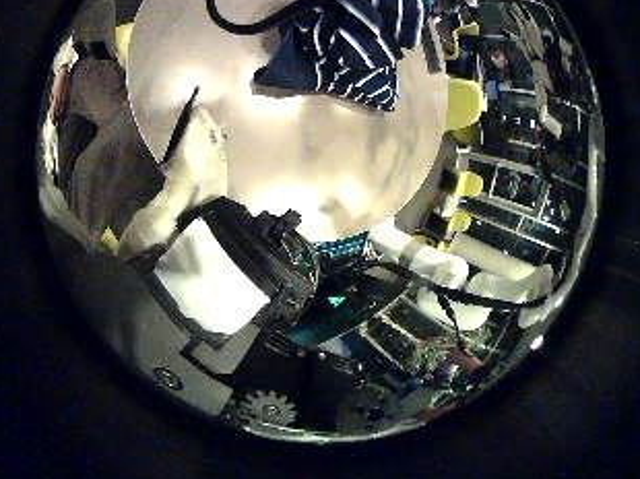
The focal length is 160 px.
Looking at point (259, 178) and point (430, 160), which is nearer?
point (259, 178)

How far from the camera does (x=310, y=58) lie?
0.093m

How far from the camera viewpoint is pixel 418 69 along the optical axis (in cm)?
19.3

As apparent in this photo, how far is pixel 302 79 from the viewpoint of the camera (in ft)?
0.366

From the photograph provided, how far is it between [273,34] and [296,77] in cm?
8.5

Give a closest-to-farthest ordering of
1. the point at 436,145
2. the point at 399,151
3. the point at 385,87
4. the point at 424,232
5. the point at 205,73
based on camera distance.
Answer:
the point at 205,73 < the point at 385,87 < the point at 399,151 < the point at 436,145 < the point at 424,232

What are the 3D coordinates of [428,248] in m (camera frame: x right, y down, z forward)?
(0.311, 0.056, 0.429)

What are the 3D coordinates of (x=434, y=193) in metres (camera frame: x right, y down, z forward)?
(2.108, -0.631, 2.426)

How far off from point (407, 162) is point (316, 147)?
28.9 centimetres

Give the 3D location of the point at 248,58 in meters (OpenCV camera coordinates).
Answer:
(-0.093, -0.197, 0.087)

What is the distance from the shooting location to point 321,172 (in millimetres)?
238

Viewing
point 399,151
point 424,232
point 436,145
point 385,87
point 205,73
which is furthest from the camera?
point 424,232

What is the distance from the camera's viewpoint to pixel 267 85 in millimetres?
112

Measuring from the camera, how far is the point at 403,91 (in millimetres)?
216

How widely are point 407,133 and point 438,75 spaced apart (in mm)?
332

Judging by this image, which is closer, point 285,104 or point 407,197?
point 285,104

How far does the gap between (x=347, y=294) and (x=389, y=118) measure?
0.429m

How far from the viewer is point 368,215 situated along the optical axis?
371 millimetres

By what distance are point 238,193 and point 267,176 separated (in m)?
0.047

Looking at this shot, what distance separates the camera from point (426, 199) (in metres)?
2.309

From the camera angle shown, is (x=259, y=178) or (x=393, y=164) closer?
(x=259, y=178)

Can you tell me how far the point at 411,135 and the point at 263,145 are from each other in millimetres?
376

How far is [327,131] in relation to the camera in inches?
7.78
